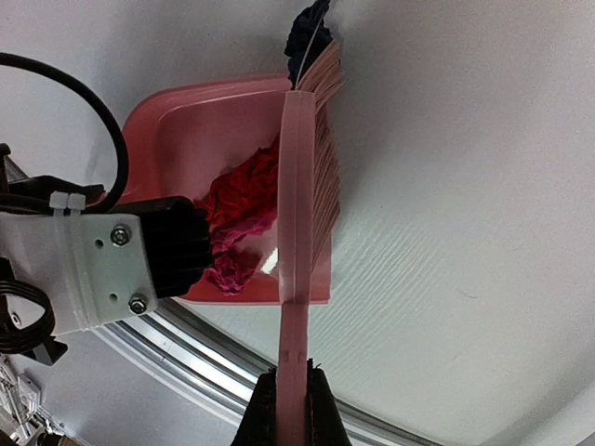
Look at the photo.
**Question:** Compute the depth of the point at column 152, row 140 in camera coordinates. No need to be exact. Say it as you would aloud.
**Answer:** Nineteen centimetres

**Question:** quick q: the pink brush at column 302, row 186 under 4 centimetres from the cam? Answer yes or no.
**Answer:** No

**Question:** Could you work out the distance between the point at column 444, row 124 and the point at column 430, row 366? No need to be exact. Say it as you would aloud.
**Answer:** Nineteen centimetres

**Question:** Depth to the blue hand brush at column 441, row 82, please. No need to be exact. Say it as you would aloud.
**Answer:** No blue hand brush in view

